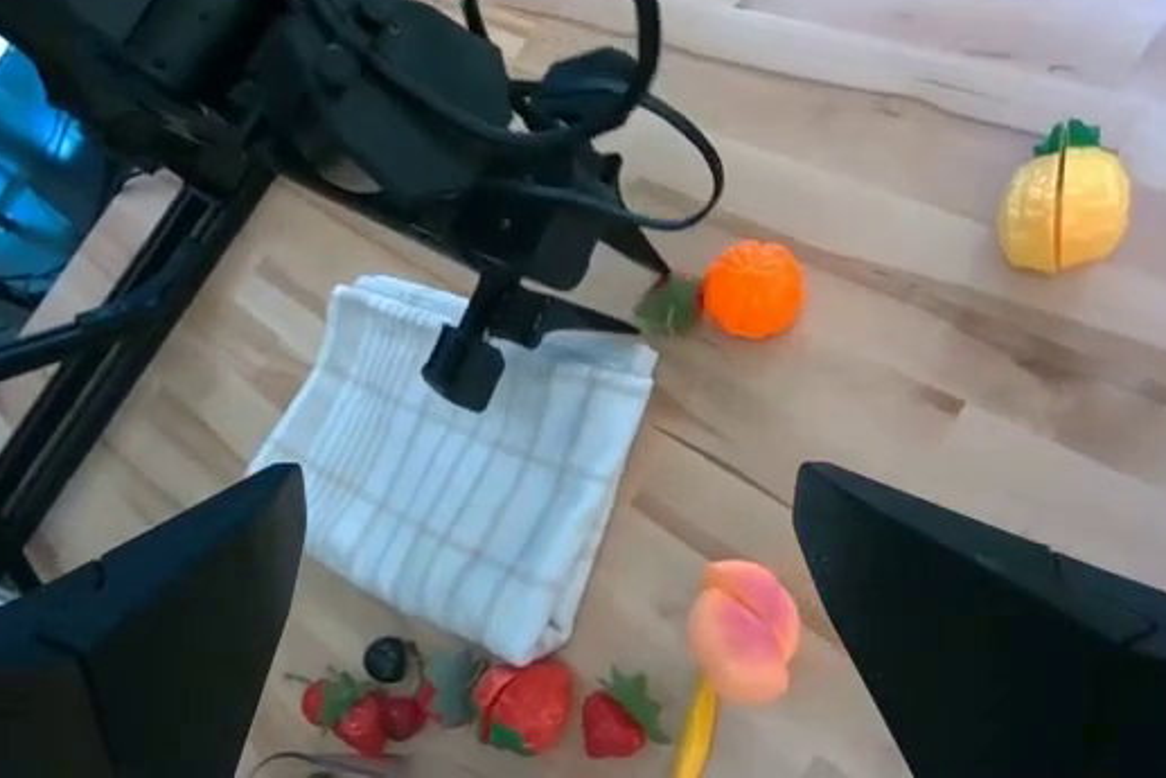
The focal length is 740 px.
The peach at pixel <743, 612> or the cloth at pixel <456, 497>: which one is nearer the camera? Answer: The peach
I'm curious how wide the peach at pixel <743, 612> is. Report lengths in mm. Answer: 47 mm
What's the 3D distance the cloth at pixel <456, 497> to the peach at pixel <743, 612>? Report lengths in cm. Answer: 16.6 cm
